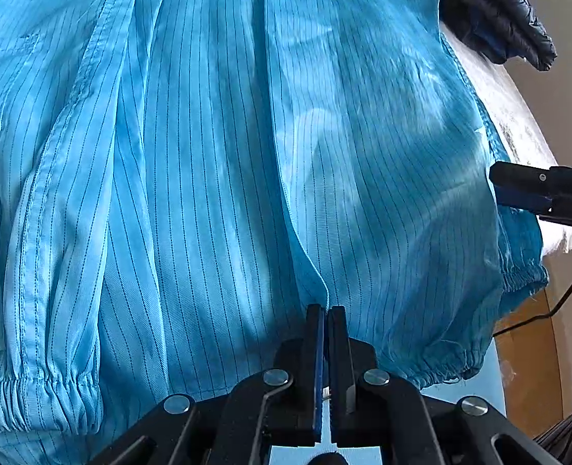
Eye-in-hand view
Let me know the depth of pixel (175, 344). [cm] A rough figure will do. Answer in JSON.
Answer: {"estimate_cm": 10}
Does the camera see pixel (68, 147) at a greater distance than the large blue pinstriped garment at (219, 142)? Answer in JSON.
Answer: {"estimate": false}
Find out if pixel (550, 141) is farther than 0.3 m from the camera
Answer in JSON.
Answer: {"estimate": true}
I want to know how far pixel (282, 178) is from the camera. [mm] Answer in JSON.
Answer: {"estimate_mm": 136}
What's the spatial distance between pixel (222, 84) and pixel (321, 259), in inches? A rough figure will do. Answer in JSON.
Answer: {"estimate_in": 4}
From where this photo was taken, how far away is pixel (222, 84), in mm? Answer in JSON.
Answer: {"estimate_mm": 144}
